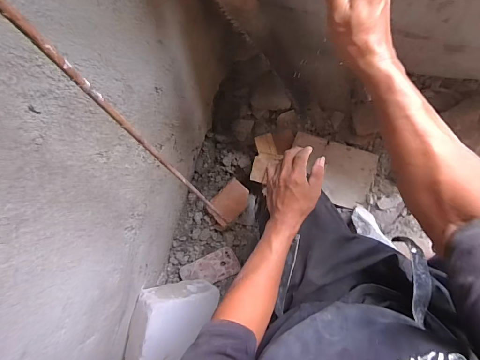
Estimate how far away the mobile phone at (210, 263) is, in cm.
84.6
